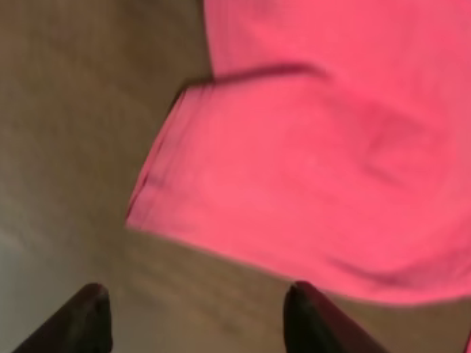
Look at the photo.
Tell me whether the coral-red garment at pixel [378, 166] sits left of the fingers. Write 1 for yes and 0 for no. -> 0
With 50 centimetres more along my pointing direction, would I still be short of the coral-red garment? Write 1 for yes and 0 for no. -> 0
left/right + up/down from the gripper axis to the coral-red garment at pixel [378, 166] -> right 17.6 centimetres, down 13.4 centimetres
